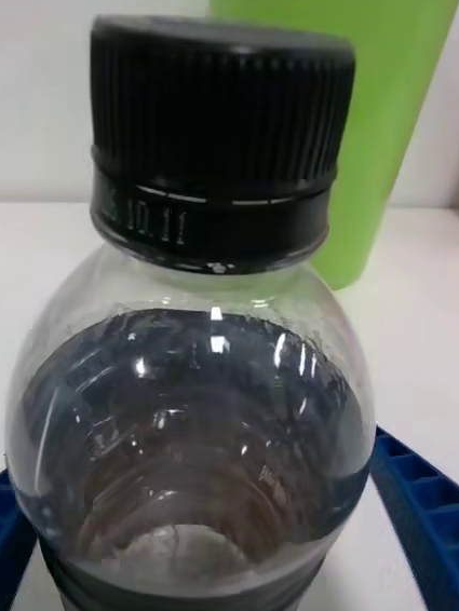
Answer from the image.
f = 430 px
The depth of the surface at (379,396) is 24.8 cm.
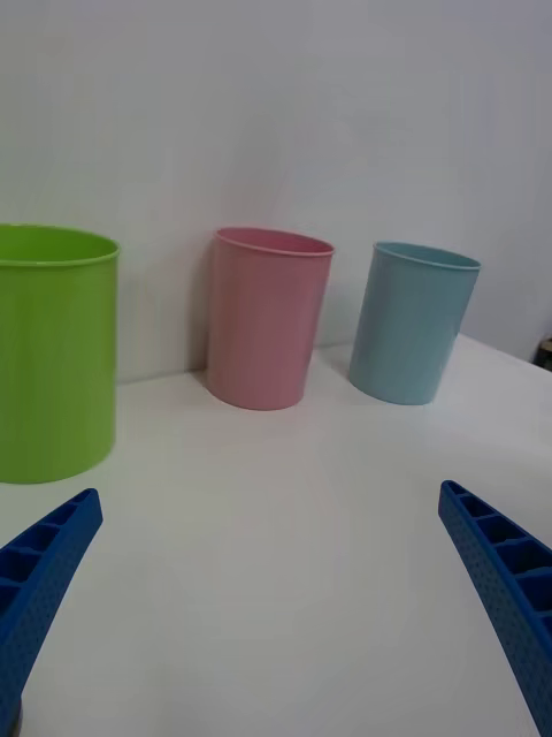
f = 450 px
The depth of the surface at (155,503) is 43.7 cm.
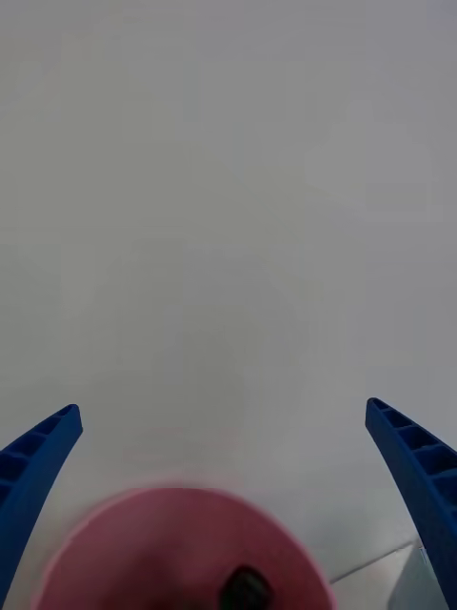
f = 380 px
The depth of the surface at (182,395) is 24.4 cm.
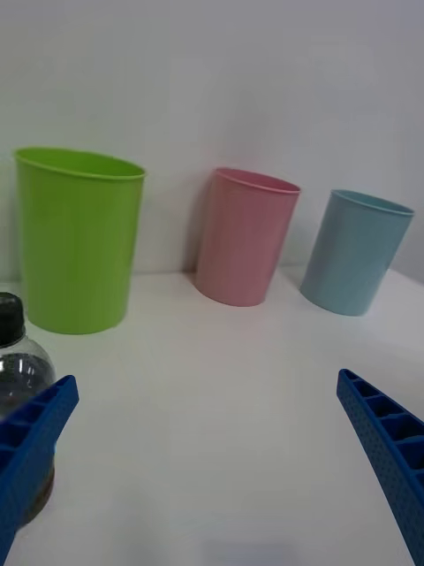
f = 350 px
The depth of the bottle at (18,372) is 21.3 cm.
